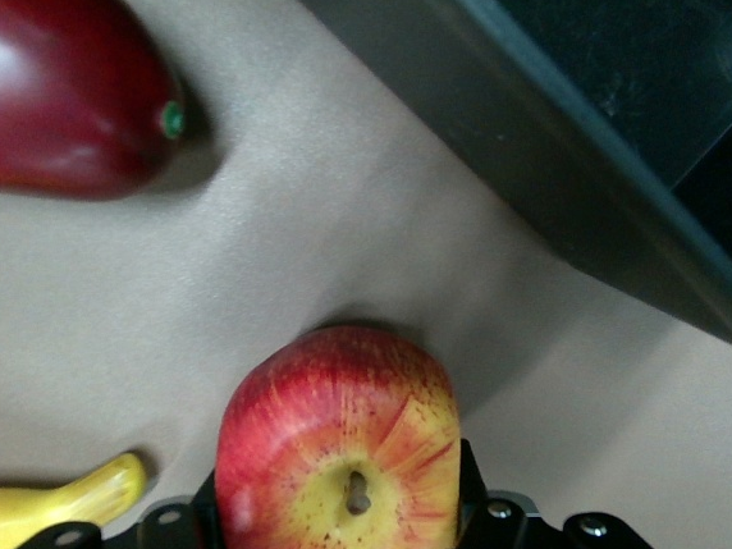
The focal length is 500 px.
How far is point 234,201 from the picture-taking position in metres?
0.164

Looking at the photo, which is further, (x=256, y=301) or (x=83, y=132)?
(x=256, y=301)

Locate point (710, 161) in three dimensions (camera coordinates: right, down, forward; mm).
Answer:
(119, -39, 167)

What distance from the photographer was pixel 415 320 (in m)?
0.174

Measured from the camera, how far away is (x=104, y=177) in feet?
0.407

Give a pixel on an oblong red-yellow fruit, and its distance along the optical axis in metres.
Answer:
(56, 91), 0.109 metres

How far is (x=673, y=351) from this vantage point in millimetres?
182

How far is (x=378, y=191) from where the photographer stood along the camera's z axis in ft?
0.547

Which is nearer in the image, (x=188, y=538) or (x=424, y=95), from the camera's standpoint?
(x=188, y=538)

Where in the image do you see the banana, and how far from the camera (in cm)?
(46,515), 15.7 cm

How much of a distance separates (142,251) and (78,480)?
0.079 m

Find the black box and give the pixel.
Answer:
(544, 182)

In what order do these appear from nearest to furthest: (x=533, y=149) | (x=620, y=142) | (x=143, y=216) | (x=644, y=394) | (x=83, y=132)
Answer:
(x=620, y=142) → (x=533, y=149) → (x=83, y=132) → (x=143, y=216) → (x=644, y=394)

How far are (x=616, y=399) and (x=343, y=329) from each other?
0.114 meters

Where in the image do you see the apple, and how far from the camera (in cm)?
(338,456), 11.5 cm

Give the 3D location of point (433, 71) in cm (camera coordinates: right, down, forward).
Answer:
(1.4, -4.3, 10.4)

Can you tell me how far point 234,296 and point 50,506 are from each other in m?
0.087

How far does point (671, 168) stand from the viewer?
0.170 metres

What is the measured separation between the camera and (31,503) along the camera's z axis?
159mm

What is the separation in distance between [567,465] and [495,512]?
9.1 cm

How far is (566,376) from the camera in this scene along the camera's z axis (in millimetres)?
180
